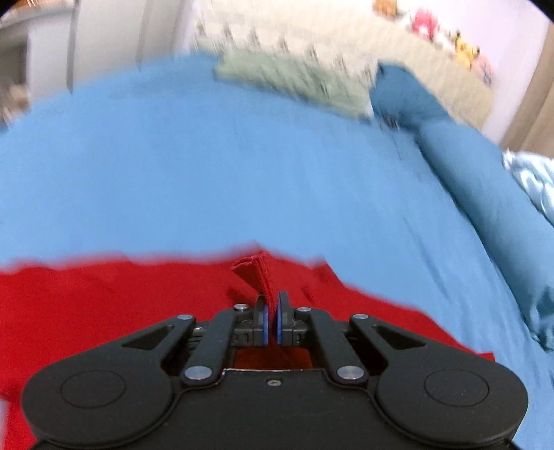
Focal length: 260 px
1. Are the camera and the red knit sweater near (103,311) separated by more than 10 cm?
yes
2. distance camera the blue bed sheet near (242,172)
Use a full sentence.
The depth of the blue bed sheet near (242,172) is 37.9 cm.
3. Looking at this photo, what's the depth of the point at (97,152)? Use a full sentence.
From the viewpoint of this photo, the point at (97,152) is 31.6 cm away.
